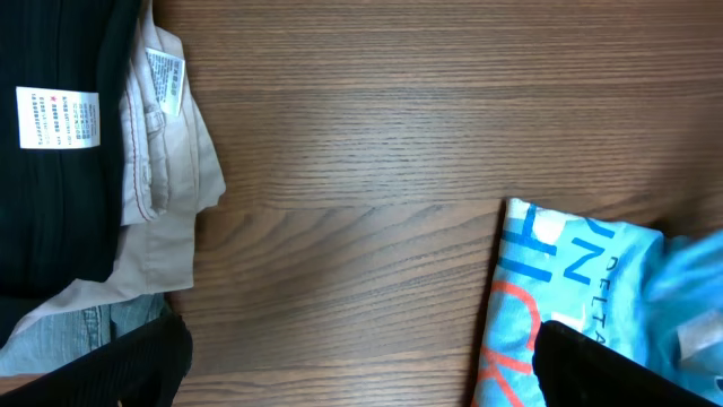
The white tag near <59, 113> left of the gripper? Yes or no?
Yes.
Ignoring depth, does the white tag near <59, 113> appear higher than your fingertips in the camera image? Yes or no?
Yes.
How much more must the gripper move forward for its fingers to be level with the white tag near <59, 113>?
92 mm.
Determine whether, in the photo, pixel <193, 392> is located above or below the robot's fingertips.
Below.
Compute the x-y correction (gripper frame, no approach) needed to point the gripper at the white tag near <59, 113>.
Left 135 mm, then up 37 mm.
